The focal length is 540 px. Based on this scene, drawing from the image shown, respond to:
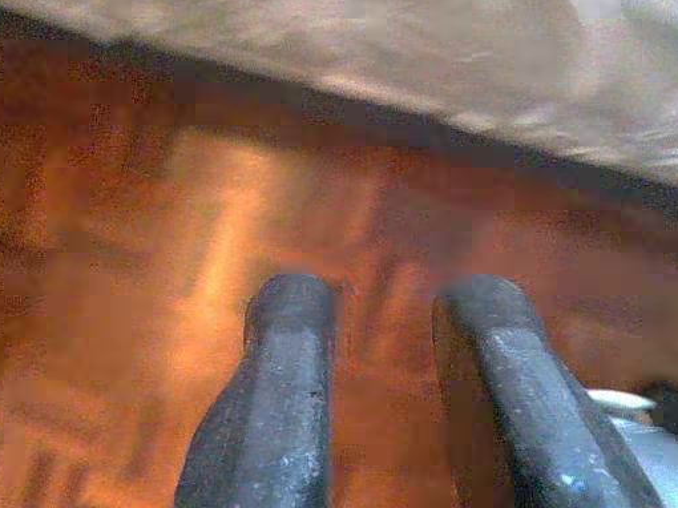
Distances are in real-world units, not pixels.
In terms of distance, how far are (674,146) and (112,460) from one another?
73.9cm

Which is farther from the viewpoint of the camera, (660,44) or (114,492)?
(114,492)

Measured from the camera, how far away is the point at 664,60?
26.5 centimetres

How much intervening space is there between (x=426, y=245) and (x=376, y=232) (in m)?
0.061

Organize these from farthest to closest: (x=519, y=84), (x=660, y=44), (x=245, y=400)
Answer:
(x=519, y=84)
(x=660, y=44)
(x=245, y=400)

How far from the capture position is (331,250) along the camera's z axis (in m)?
0.652

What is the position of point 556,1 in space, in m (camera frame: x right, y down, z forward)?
(0.102, -0.118, 0.251)

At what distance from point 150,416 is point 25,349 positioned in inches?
9.77

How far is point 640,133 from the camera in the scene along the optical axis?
1.067 ft

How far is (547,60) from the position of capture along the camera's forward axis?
281 mm

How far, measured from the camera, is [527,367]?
0.221 feet

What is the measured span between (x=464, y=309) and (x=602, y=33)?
9.03 inches

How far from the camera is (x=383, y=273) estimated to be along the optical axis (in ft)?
2.117

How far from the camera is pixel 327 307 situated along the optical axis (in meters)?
0.091

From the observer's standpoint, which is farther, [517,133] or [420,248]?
[420,248]

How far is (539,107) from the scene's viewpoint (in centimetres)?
32.0

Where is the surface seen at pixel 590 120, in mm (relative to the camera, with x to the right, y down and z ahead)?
(149, -79, 316)

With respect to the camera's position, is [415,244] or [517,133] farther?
[415,244]

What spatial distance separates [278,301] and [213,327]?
638 mm

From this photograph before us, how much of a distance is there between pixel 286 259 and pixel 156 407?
0.277m

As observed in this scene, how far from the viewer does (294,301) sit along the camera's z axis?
88mm

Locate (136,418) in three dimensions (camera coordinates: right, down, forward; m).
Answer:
(-0.278, 0.225, 0.724)

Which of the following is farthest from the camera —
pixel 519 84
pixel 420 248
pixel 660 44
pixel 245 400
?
pixel 420 248
